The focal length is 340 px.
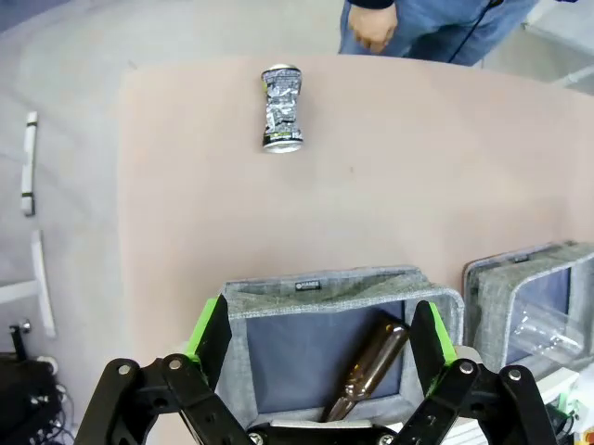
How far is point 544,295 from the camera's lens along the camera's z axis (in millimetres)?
462

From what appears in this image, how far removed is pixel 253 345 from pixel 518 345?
43.2 cm

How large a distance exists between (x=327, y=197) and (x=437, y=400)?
1.210 ft

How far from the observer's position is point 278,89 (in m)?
0.393

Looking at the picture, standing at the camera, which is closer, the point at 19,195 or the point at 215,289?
the point at 215,289

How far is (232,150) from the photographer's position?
42.9 cm

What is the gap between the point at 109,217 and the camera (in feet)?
4.063

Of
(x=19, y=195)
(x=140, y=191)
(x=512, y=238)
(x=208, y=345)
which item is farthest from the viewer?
(x=19, y=195)

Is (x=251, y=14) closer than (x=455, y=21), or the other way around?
(x=455, y=21)

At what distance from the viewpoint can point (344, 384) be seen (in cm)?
40.5

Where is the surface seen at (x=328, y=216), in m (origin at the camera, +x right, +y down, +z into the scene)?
(0.041, -0.014, 0.439)

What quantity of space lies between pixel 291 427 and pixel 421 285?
0.328 metres

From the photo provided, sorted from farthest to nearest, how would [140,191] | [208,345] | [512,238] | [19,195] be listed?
[19,195], [512,238], [140,191], [208,345]

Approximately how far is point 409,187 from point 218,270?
0.282 metres

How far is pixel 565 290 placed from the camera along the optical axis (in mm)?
467

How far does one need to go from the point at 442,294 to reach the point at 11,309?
179.8cm

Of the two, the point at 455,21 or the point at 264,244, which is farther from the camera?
the point at 455,21

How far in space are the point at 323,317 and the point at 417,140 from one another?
27.9 centimetres

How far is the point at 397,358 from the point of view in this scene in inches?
17.17

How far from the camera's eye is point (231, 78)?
0.430 meters

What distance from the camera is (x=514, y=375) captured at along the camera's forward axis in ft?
0.279

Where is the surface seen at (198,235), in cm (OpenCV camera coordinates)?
(-12.8, 1.1, 42.5)

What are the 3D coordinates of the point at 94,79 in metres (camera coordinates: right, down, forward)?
(-0.928, -0.679, 1.241)
